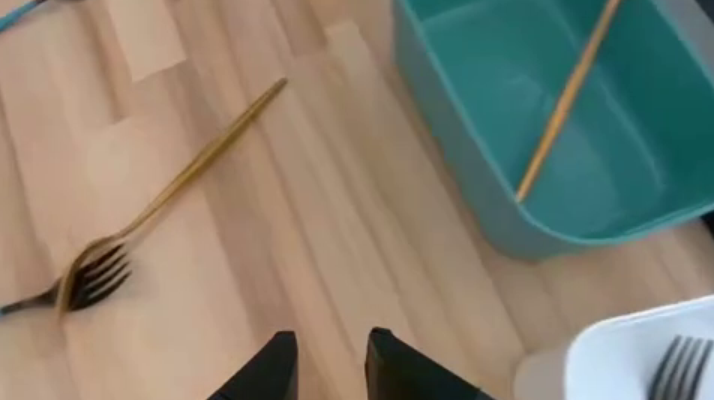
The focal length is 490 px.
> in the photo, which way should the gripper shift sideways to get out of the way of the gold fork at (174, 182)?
Right
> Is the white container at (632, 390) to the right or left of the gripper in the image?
Right
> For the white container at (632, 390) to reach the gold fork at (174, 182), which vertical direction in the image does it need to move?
Up
